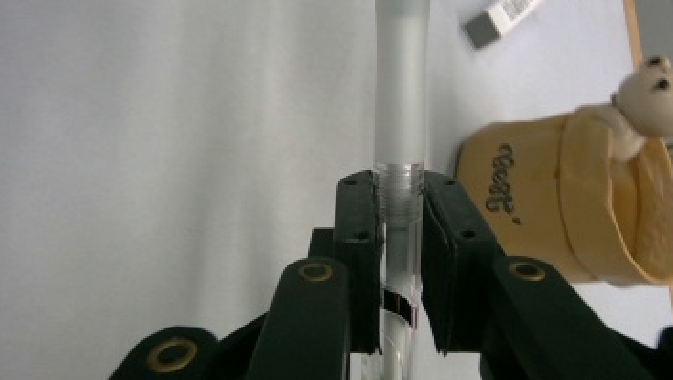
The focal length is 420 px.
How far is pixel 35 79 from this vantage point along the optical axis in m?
0.123

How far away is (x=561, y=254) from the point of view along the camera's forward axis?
0.526 ft

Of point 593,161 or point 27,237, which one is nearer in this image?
point 27,237

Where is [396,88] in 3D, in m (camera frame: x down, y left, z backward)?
(-0.018, -0.011, -0.075)

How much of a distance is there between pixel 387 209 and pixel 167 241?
83 millimetres

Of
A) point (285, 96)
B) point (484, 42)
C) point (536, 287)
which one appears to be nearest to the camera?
point (536, 287)

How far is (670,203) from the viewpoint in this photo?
178 millimetres

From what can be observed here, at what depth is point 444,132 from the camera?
217 millimetres

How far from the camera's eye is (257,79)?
0.162 m

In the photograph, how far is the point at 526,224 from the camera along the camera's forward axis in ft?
0.551

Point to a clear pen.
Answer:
(400, 75)

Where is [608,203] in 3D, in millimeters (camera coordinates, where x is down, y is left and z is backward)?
(5, -98, -143)

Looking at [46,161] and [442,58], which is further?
[442,58]

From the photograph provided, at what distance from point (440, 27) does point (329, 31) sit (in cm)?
8.0

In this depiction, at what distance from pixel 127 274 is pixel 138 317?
13 mm

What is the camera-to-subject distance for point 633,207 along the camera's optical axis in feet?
0.622

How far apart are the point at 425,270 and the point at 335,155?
0.321 feet

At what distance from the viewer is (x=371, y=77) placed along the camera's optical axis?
19.6cm
